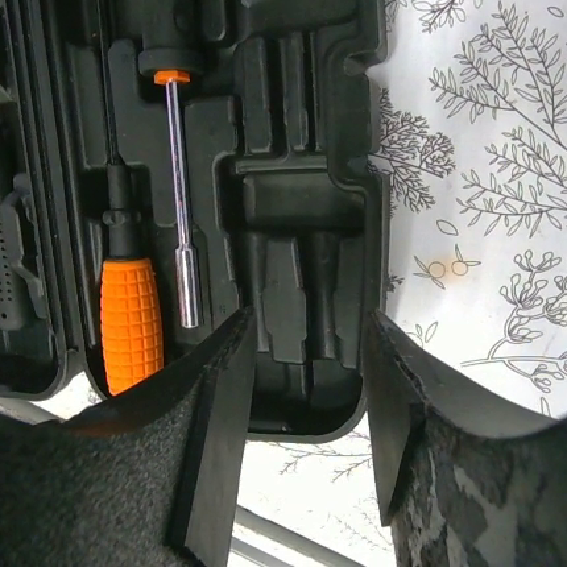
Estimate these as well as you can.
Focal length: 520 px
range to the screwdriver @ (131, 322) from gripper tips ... 0.112 metres
